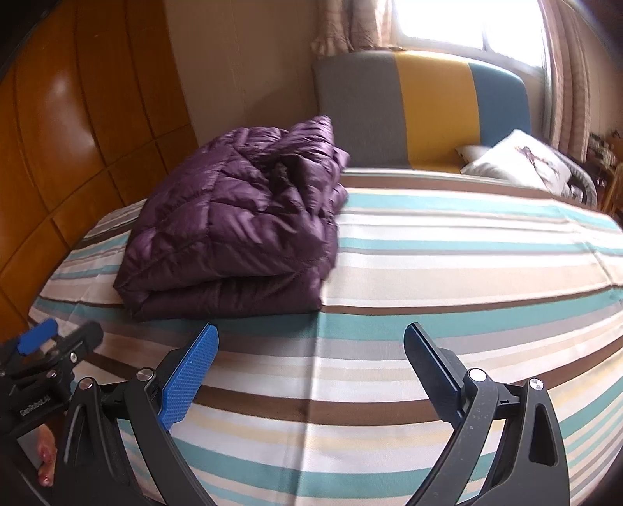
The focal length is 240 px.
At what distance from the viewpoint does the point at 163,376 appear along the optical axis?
0.065m

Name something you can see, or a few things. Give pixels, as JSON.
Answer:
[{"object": "white pillow", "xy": [513, 159]}]

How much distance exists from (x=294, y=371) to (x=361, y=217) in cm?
22.8

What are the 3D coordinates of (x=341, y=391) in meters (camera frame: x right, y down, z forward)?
(0.024, 0.102, 0.161)

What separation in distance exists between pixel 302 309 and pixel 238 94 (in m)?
1.410

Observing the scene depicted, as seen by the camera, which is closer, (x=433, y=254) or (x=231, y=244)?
(x=231, y=244)

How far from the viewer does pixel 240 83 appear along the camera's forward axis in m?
1.058

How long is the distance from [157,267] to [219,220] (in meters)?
0.071

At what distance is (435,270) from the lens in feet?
0.787

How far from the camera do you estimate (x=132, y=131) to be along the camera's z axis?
2.684 feet

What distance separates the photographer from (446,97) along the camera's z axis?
2.453 feet

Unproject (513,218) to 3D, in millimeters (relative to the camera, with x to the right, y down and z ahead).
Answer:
(344, -68, 291)

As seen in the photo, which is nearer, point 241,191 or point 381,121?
point 241,191

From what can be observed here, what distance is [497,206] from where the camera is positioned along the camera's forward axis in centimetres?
31.6

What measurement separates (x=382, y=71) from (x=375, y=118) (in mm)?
235

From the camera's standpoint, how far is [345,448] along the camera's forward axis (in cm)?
12.6

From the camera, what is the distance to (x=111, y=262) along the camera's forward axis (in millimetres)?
402

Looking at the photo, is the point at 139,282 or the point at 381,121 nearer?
the point at 139,282
